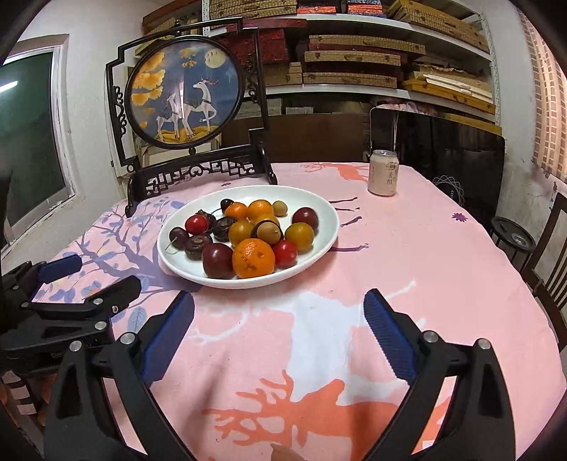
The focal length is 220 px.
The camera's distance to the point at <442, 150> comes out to 98 cm.
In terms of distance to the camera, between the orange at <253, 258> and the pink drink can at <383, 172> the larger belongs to the pink drink can.
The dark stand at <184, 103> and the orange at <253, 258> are 45 cm apart.
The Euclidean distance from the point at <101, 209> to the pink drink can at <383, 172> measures 150 cm.
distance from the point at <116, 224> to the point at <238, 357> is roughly 45 cm
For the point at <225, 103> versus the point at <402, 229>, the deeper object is the point at <225, 103>.
